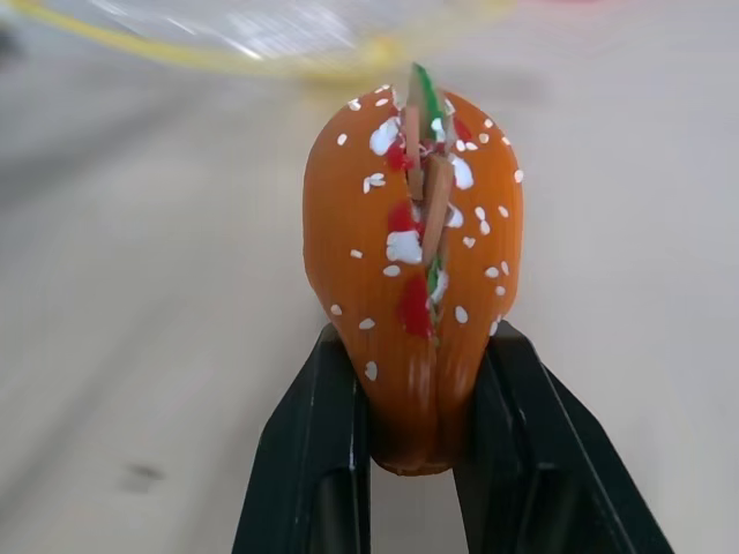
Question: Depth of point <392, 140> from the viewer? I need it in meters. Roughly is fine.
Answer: 0.07 m.

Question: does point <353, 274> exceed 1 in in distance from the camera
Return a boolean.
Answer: True

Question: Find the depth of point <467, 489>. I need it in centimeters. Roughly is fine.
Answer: 7 cm.

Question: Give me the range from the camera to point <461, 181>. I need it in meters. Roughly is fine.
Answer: 0.07 m.

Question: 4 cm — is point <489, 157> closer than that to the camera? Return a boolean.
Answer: False

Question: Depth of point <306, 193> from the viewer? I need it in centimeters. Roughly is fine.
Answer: 8 cm.

